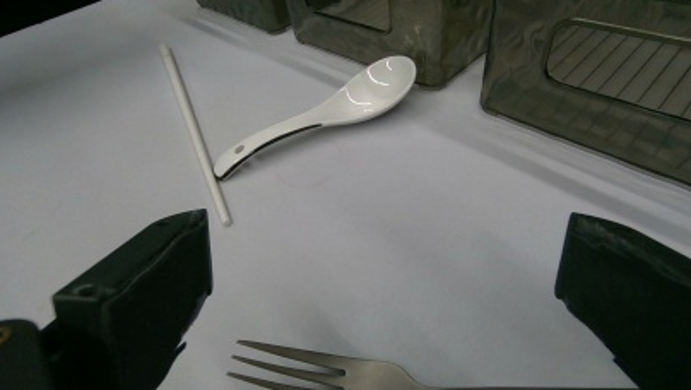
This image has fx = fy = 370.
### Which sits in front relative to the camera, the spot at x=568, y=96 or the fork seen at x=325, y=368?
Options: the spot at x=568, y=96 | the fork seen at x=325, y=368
the fork seen at x=325, y=368

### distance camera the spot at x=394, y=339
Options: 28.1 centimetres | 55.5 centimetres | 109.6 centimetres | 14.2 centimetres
14.2 centimetres

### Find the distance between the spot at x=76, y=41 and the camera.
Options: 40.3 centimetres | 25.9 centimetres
40.3 centimetres

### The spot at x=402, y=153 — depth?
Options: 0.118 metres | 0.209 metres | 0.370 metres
0.209 metres

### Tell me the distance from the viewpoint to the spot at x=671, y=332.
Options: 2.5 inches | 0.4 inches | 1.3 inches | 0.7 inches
2.5 inches

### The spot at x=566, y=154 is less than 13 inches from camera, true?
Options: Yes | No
Yes

